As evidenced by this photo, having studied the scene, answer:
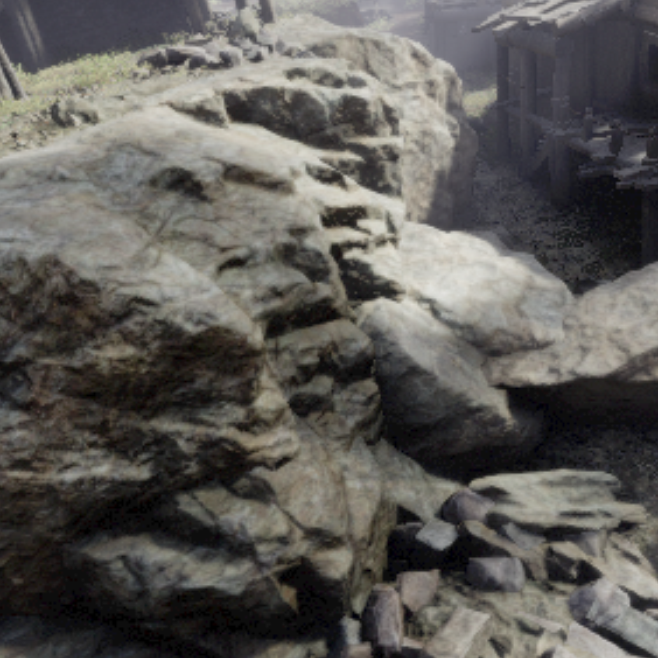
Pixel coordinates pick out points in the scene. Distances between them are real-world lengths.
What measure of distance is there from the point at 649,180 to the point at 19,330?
13399mm

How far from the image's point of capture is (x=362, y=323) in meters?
12.8

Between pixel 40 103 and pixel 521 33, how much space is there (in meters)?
13.7

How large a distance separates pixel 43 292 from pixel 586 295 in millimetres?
9895

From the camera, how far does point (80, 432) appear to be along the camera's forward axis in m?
8.61

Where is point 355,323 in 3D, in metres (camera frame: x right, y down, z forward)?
(0.50, -0.07, 12.83)

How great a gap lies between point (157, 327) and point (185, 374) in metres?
0.67

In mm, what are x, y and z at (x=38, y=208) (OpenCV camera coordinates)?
(-3491, -1428, 9483)

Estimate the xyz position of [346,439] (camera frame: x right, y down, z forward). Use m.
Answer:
(0.29, 1.65, 10.91)

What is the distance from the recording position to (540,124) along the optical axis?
22.0m

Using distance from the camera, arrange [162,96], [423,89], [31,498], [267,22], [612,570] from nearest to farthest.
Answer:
1. [31,498]
2. [612,570]
3. [162,96]
4. [423,89]
5. [267,22]

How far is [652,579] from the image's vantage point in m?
9.93

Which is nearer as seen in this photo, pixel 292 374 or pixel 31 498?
pixel 31 498

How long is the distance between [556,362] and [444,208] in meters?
8.80

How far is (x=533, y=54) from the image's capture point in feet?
73.1

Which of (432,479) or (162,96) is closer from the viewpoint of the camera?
(432,479)

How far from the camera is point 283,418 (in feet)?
31.6

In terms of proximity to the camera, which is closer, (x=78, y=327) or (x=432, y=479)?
(x=78, y=327)

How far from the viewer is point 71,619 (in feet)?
30.4

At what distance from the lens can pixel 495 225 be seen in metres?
21.6

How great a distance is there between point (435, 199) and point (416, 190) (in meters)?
0.86

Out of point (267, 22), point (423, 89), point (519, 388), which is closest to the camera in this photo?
point (519, 388)

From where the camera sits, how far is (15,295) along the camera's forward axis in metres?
8.61
